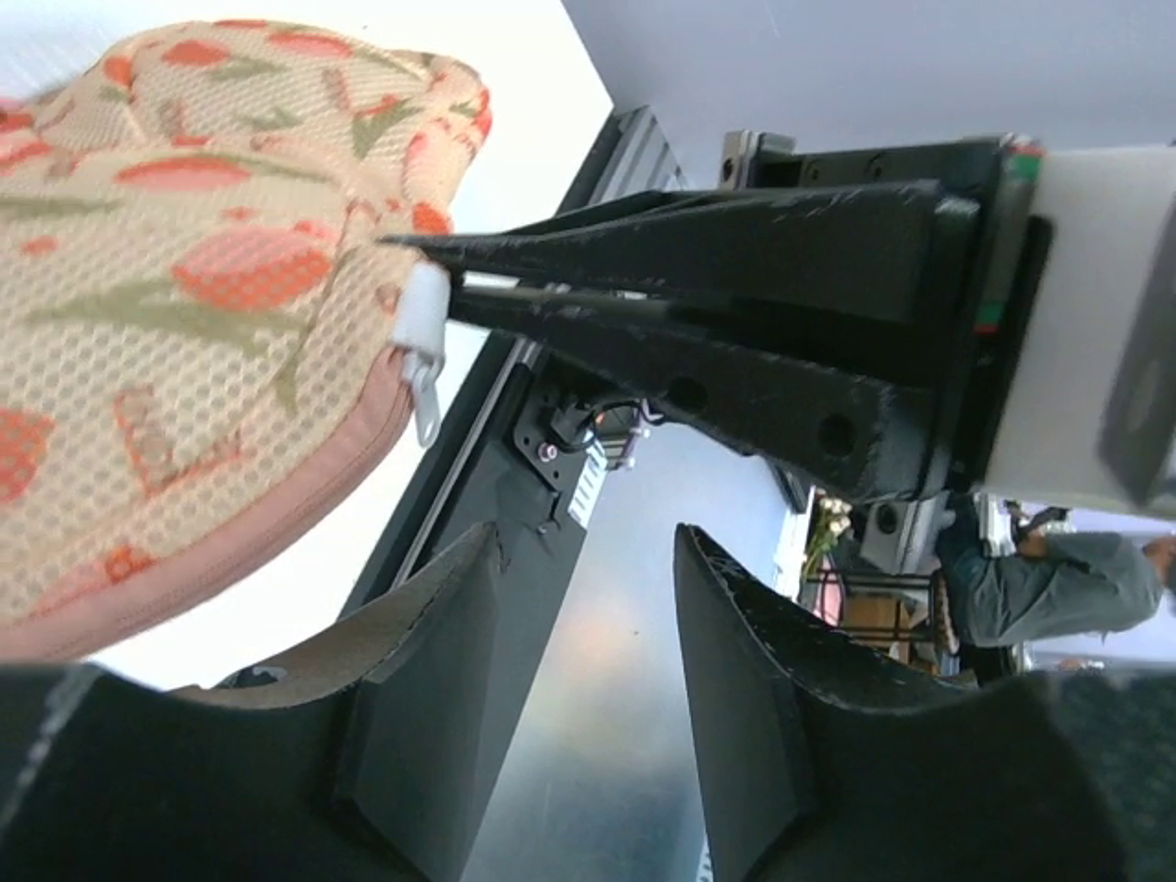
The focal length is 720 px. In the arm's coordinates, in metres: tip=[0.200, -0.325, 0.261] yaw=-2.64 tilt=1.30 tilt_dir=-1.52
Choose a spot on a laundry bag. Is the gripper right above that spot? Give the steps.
Laundry bag: at (217, 350)
Spot straight below the gripper: (584, 535)
Error right in the image ≈ -0.057 m
Error up in the image ≈ 0.033 m
Image right, in the arm's axes = (cos(yaw), sin(yaw)) = (cos(-2.64), sin(-2.64)) = (-0.877, -0.481)
Image up, in the arm's axes = (-sin(yaw), cos(yaw)) = (0.481, -0.877)
Move = error right × image right + error up × image up = -0.057 × (-0.877, -0.481) + 0.033 × (0.481, -0.877) = (0.066, -0.002) m
Target = tip + move = (0.200, -0.325) + (0.066, -0.002) = (0.266, -0.327) m
Distance to move = √(0.066² + (-0.002)²) = 0.066 m
Lined up (within 0.02 m)? 0.066 ≥ 0.02, so no
